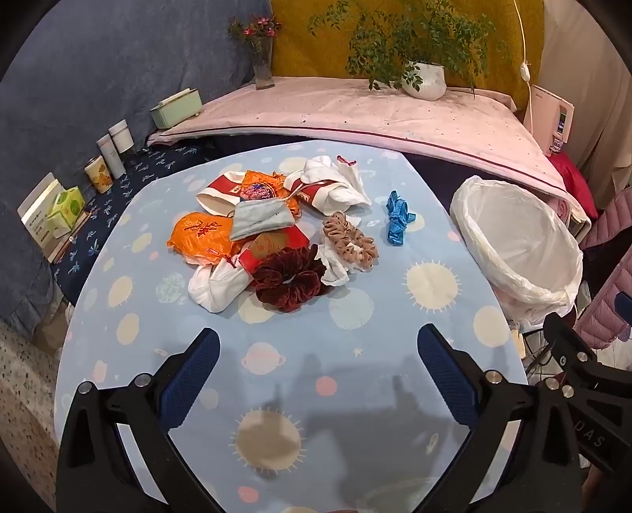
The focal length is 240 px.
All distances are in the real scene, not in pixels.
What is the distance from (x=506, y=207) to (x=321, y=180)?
36.6cm

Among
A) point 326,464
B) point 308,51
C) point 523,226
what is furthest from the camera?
point 308,51

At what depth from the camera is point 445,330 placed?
0.217 metres

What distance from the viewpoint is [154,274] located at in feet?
1.023

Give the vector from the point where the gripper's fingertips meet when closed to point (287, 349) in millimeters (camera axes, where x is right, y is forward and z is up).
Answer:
(-29, 95, -57)

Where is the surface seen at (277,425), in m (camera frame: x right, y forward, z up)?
(-0.036, 0.177, -0.152)

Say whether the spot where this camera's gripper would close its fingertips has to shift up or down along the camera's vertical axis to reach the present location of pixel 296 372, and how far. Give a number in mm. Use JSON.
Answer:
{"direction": "down", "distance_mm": 75}

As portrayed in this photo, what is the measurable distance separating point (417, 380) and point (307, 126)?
0.547m

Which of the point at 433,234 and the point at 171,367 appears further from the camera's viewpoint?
the point at 433,234

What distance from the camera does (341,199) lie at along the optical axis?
29.8 cm

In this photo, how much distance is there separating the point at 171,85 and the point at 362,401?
1246 millimetres

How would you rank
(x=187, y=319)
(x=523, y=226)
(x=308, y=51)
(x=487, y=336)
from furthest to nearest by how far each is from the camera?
(x=308, y=51) → (x=523, y=226) → (x=187, y=319) → (x=487, y=336)

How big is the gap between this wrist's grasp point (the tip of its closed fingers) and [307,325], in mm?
116

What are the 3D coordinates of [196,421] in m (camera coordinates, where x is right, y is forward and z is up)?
(-0.120, 0.178, -0.164)

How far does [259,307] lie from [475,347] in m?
0.238

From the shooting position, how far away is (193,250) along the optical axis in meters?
0.295

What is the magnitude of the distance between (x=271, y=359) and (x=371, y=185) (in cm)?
30.4

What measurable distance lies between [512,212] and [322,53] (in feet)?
3.609

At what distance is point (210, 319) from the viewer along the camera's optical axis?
10.06 inches

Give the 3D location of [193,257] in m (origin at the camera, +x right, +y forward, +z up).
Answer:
(-0.163, 0.293, -0.003)

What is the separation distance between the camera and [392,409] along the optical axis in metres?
0.177

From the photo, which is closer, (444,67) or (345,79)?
(444,67)

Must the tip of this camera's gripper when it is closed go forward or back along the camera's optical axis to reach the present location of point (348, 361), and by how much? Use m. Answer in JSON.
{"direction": "forward", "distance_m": 0.082}

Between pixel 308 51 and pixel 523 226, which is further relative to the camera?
pixel 308 51

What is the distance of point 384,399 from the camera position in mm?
183

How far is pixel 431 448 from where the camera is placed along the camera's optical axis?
145mm

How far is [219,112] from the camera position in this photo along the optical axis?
2.480ft
